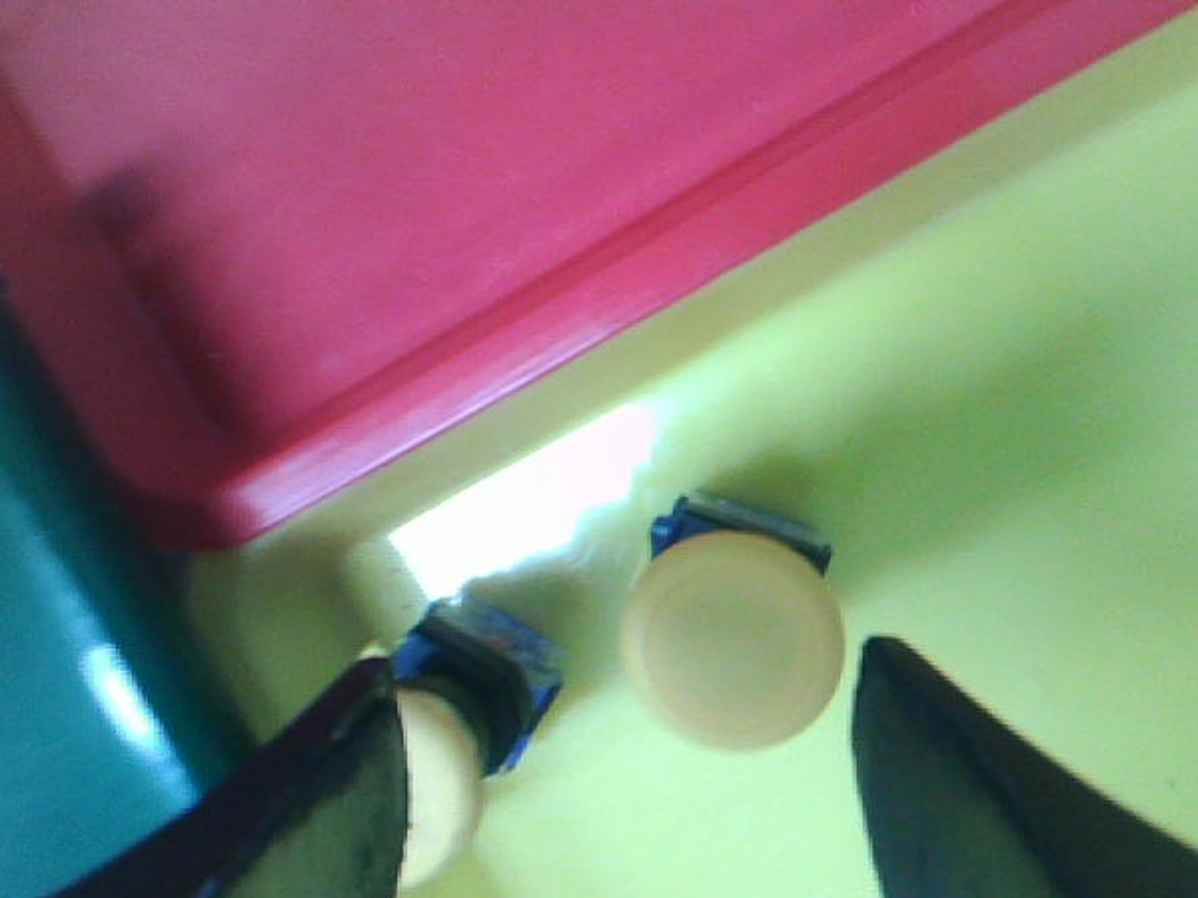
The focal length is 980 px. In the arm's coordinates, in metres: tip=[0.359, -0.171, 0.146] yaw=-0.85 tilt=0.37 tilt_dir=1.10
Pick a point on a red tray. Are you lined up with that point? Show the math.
Red tray: pixel (294, 230)
Spot straight below the gripper: (685, 638)
Offset right in the image ≈ -0.103 m
Offset up in the image ≈ 0.089 m
Image right, in the arm's axes = (cos(yaw), sin(yaw)) = (cos(-0.85), sin(-0.85)) = (0.660, -0.751)
Image up, in the arm's axes = (-sin(yaw), cos(yaw)) = (0.751, 0.660)
Move = offset right × image right + offset up × image up = -0.103 × (0.660, -0.751) + 0.089 × (0.751, 0.660) = (-0.001, 0.136) m
Goal = tip + move = (0.359, -0.171) + (-0.001, 0.136) = (0.358, -0.035) m
Length of the move = √((-0.001)² + 0.136²) = 0.136 m
Lined up (within 0.02 m)? 0.136 ≥ 0.02, so no
